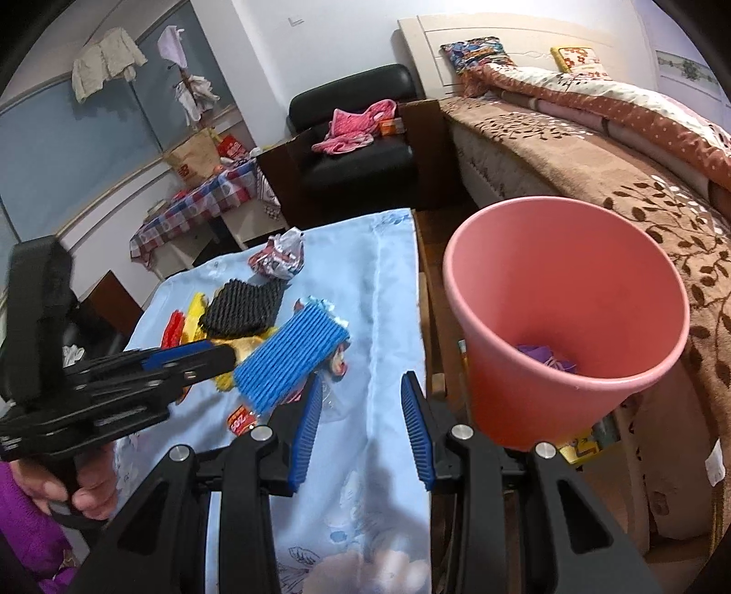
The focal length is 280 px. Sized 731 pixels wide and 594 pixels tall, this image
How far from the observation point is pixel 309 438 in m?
0.090

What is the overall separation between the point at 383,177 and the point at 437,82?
2.739ft

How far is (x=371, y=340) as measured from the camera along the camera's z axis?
0.726ft

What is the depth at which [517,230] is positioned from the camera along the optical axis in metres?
0.255

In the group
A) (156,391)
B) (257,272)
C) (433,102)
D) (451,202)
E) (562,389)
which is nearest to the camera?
(156,391)

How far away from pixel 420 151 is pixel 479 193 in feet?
1.161

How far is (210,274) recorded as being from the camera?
0.419 meters

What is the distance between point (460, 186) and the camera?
3.892 ft

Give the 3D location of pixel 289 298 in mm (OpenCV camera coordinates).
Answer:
(-85, -14, 313)

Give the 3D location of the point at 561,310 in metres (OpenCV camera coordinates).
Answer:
(0.248, 0.000, 0.289)

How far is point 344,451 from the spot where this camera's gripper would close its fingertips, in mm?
69

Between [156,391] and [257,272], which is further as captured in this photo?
[257,272]

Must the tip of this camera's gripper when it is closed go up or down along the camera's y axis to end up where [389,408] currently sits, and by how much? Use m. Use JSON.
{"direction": "down", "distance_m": 0.028}

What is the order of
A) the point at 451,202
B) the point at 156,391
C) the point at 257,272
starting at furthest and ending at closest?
the point at 451,202 > the point at 257,272 > the point at 156,391

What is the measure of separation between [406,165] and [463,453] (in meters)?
1.277

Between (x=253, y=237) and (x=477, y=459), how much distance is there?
1.751m

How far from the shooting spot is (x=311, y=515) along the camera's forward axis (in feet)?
0.461

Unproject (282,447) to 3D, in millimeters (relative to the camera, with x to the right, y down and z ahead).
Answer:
(-25, 41, 75)

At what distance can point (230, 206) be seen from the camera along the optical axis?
4.467ft

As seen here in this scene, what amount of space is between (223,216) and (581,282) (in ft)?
5.573

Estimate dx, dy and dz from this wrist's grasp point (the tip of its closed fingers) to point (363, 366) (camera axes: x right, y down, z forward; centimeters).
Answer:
(-0.1, 0.6, 8.0)

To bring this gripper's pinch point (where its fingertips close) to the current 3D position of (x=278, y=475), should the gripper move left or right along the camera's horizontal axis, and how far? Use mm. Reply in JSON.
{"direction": "left", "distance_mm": 24}

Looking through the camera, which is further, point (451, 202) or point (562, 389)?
point (451, 202)

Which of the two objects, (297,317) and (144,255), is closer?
(297,317)

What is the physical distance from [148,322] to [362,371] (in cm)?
45.0

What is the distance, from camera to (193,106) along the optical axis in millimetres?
1253

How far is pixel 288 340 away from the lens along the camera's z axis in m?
0.203
